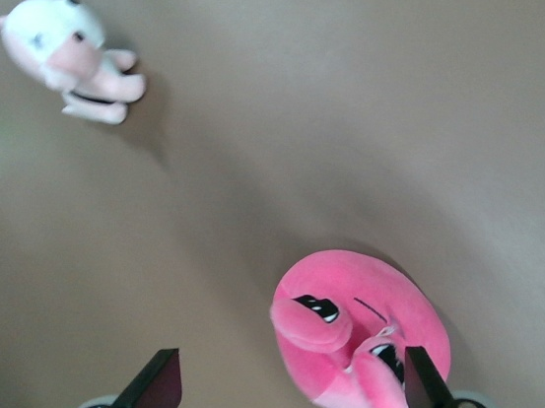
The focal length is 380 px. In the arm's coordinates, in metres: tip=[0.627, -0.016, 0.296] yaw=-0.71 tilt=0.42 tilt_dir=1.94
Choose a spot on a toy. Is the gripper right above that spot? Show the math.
Toy: pixel (365, 341)
Going straight down, the gripper lands at: (382, 297)
Error right in the image ≈ -0.003 m
Error up in the image ≈ -0.026 m
Image right, in the arm's axes = (cos(yaw), sin(yaw)) = (cos(-0.71), sin(-0.71)) = (0.758, -0.652)
Image up, in the arm's axes = (-sin(yaw), cos(yaw)) = (0.652, 0.758)
Move = error right * image right + error up * image up = -0.003 * (0.758, -0.652) + (-0.026) * (0.652, 0.758) = (-0.019, -0.018) m
New position = tip + move = (0.627, -0.016) + (-0.019, -0.018) = (0.608, -0.034) m
Distance to move = sqrt((-0.019)^2 + (-0.018)^2) = 0.026 m
Lined up (within 0.02 m)? 0.026 >= 0.02, so no
